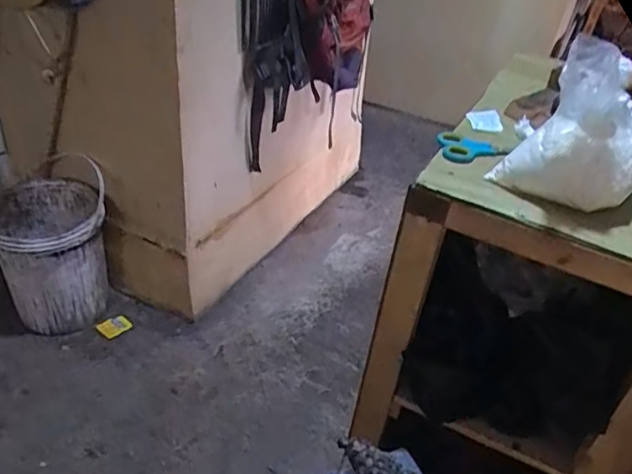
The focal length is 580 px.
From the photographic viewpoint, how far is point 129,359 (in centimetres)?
160.5

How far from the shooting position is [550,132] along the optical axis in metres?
0.601

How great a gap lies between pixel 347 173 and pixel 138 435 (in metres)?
1.432

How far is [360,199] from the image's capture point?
7.887ft

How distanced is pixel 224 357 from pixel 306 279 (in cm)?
38.3

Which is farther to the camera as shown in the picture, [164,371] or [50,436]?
[164,371]

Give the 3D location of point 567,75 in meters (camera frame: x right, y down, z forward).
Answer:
(0.238, -0.153, 0.544)

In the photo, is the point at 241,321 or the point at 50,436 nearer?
the point at 50,436

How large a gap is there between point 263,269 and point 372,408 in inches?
45.78

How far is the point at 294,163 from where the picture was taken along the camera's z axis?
6.475ft

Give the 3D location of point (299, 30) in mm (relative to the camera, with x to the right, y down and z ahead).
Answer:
(-48, -588, 1656)

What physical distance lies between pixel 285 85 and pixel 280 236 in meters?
0.608

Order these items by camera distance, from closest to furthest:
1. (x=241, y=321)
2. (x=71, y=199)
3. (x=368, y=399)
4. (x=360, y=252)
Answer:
1. (x=368, y=399)
2. (x=71, y=199)
3. (x=241, y=321)
4. (x=360, y=252)

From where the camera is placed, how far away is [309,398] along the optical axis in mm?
1567

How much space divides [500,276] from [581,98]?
0.218 metres

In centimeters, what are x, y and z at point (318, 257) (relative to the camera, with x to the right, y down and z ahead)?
(0.9, 6.9, 200.6)

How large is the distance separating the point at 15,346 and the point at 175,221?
53.7cm

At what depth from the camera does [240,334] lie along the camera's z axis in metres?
1.718

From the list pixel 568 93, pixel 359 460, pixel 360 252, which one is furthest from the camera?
pixel 360 252

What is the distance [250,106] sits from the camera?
1.782 meters

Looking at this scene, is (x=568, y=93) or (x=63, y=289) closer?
(x=568, y=93)

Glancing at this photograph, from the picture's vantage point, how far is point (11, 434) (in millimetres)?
1399

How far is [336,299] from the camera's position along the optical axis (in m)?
1.863
